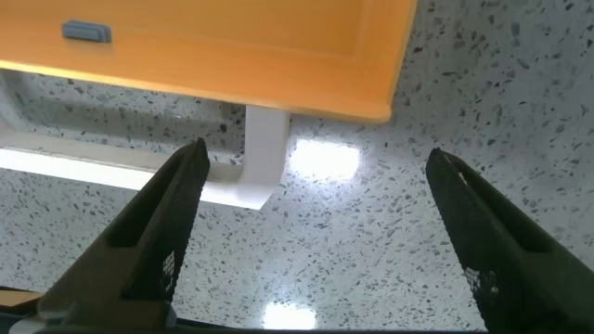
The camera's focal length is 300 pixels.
The image puts pixel (329,266) at a depth of 184 mm.
In this image, pixel (431,80) is behind pixel (463,250) by roughly 30 mm.
Measured in 3D, the distance from pixel (109,212) to pixel (463,250) is 187 mm.
Depth-wise, of pixel (109,212) and pixel (47,145), the nearer is pixel (47,145).
Pixel (227,162) has a depth from the camera of 156 mm.
